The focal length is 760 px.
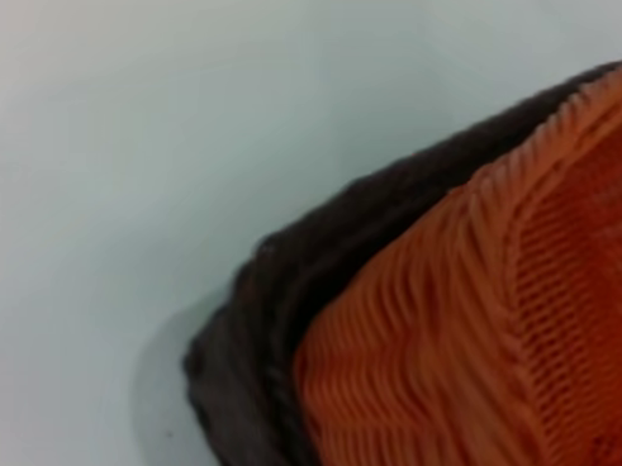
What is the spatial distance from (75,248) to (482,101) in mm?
236

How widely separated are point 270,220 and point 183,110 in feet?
0.191

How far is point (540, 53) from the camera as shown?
0.449 metres

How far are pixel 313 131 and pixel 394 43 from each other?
0.070 m

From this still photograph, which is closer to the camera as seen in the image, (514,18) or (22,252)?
(22,252)

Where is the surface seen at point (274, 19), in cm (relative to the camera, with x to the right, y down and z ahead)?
(-1.6, -9.2, 33.5)

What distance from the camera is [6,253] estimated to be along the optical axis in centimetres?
26.4

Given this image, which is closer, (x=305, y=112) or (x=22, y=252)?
(x=22, y=252)

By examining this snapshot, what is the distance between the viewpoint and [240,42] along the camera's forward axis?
32.4 centimetres

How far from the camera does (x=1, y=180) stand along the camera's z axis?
26.5cm

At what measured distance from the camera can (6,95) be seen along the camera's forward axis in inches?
10.51

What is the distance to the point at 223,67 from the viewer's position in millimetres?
319

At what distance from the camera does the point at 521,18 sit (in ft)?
1.441

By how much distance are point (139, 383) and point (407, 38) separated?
211 mm

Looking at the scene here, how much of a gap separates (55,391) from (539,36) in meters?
0.331

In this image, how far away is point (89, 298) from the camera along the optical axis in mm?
280

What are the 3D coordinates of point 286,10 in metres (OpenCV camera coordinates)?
(-0.010, -0.097, 0.339)

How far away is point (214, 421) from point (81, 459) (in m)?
0.048

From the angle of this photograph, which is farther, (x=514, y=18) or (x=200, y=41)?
(x=514, y=18)

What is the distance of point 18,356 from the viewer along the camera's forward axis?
0.265m

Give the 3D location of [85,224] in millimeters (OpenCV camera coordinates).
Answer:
(-81, -3, 281)
